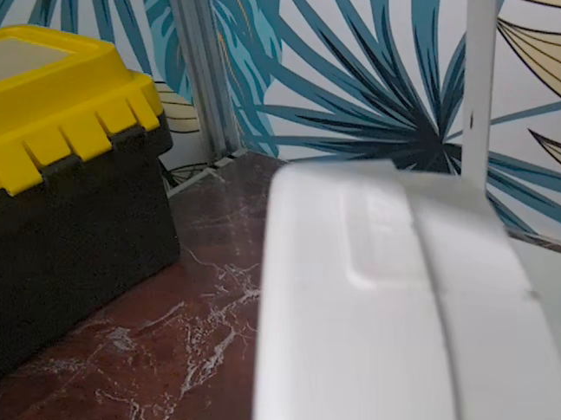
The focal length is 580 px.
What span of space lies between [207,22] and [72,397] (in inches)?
17.66

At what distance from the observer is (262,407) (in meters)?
0.067

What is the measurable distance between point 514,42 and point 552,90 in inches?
2.00

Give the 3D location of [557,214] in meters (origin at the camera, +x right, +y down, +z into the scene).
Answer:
(0.267, 0.003, 0.528)

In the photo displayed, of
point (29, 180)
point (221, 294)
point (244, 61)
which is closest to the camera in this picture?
point (29, 180)

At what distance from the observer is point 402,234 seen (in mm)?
83

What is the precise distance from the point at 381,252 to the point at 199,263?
496 millimetres

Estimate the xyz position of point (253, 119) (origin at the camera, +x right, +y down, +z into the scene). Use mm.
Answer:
(-25, -100, 771)

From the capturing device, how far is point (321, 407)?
0.065 m

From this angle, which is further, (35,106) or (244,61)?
(244,61)

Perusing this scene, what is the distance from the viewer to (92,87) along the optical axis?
475 mm

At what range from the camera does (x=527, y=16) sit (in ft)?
1.595

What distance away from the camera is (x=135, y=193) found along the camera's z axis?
0.511m

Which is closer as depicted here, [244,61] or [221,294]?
[221,294]

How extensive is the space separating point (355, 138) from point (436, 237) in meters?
0.592

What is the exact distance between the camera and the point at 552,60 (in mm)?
483

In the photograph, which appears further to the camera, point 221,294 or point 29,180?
point 221,294

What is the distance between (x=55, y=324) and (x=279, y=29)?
14.56 inches

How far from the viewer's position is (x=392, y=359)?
0.223 ft

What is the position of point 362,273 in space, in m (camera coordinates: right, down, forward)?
(0.011, 0.008, 0.077)

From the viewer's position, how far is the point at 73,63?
0.470 metres

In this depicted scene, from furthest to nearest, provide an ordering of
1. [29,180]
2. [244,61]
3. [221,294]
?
[244,61]
[221,294]
[29,180]

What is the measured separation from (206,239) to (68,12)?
0.247 metres
